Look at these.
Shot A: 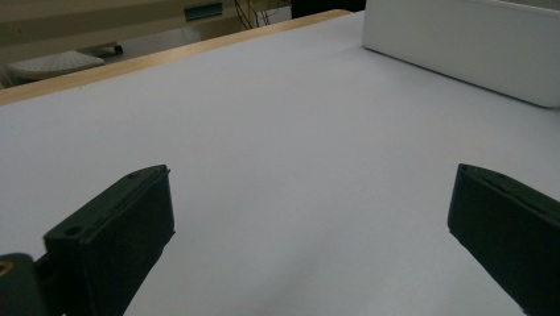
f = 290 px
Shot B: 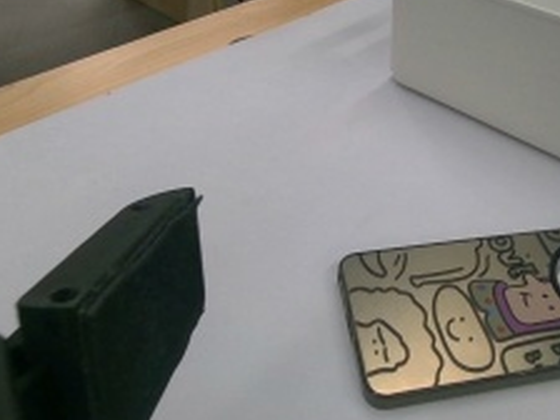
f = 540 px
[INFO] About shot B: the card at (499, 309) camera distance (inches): 9.3
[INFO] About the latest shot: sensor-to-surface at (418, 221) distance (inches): 11.6
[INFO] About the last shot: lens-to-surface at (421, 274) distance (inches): 10.0
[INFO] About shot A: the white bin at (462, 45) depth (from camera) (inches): 13.2
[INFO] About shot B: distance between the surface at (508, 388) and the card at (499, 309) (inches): 1.4
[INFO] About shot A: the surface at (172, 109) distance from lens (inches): 11.6
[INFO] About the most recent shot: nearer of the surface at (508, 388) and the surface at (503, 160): surface at (508, 388)
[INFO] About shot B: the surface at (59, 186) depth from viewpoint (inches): 12.9
